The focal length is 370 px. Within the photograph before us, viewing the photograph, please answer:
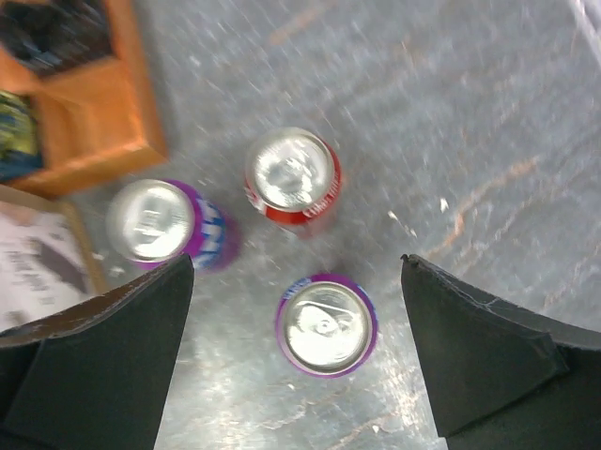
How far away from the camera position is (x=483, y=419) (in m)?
0.085

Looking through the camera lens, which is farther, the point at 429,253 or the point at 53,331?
the point at 429,253

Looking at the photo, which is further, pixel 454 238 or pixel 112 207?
pixel 112 207

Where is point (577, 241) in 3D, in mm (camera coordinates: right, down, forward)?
(243, 13, 318)

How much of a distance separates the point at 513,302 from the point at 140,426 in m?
0.314

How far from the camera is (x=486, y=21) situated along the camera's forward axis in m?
0.357

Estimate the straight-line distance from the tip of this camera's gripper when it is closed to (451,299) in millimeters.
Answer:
65

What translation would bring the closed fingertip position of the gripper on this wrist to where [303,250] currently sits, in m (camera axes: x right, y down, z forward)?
(0.005, 0.006, 0.188)

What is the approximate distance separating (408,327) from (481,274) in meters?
0.080

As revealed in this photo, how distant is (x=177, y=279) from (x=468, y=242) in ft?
0.905

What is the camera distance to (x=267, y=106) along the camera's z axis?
1.192 ft

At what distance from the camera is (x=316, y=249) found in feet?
1.106

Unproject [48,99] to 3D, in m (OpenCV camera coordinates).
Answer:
(-0.238, -0.120, 0.343)

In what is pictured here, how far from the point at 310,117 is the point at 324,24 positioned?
10.2 centimetres

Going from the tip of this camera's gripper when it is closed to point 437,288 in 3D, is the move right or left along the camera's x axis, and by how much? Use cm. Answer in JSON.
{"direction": "right", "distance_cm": 4.4}

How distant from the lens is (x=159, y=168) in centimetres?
36.3

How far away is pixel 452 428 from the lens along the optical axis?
0.102 m

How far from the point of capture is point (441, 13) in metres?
0.363

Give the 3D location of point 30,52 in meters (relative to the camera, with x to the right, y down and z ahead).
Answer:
(-0.242, -0.156, 0.325)

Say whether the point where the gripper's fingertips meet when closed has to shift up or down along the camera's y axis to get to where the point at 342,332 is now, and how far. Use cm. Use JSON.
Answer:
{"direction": "down", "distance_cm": 4.6}

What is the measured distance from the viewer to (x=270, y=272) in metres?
0.337

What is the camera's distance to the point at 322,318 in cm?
21.7

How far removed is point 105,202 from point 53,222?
48 millimetres

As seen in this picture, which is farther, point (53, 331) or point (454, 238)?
point (454, 238)

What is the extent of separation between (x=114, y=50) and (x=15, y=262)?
0.207 metres

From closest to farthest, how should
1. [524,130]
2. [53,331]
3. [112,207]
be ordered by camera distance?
[53,331] → [524,130] → [112,207]

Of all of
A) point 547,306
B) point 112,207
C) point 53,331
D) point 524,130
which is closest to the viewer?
point 53,331
